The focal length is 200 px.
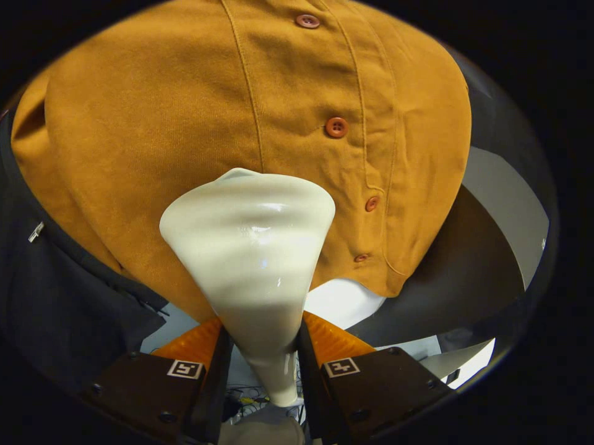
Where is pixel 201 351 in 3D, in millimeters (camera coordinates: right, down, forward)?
(-45, 75, 74)

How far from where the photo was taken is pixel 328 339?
9.4cm

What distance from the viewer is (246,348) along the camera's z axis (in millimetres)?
98

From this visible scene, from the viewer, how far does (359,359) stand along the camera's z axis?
2.56 inches

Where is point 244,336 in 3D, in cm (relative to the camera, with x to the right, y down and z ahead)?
(-2.8, 7.6, 9.7)

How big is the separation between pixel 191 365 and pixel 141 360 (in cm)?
2.4

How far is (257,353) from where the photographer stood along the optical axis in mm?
97

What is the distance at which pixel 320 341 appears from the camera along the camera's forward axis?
9.3 cm

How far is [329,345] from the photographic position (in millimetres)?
88

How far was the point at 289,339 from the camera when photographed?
10.1 centimetres

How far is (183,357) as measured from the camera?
0.211 ft

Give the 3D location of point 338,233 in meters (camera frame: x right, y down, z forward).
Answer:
(0.031, 0.009, 0.146)

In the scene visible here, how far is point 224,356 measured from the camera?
0.076 metres
